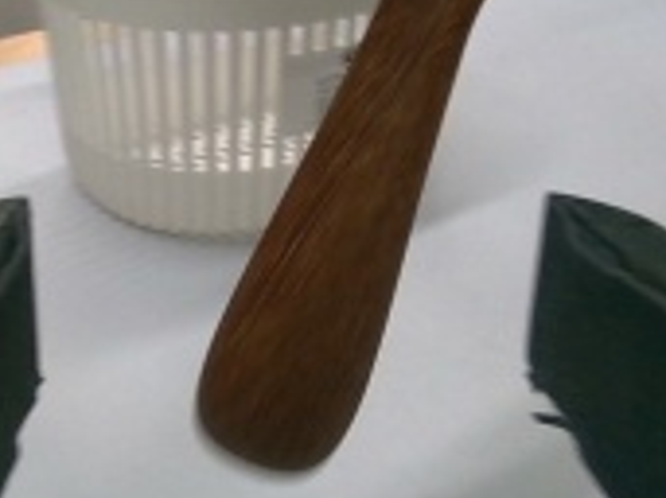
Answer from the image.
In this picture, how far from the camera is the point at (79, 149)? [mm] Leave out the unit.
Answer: 311
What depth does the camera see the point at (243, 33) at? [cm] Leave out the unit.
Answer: 26.4
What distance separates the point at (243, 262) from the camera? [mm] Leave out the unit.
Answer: 304
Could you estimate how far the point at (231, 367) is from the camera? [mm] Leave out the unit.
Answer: 163
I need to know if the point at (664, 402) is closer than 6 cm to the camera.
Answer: no
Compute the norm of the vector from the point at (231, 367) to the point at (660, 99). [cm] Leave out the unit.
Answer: 34.2
